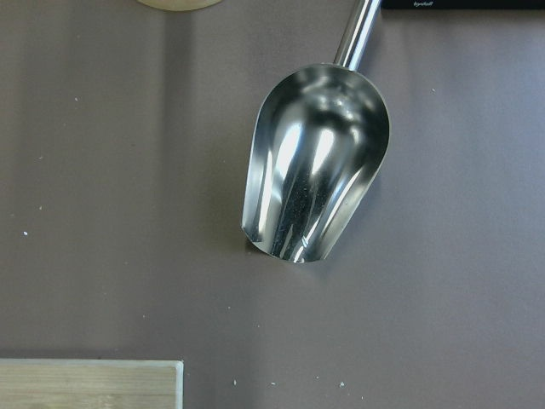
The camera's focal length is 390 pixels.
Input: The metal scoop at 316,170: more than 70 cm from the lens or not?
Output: no
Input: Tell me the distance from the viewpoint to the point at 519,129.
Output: 32.8 cm
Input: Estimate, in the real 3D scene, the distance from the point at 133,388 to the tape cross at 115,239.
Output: I don't see a tape cross.
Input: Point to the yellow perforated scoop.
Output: I don't see a yellow perforated scoop.
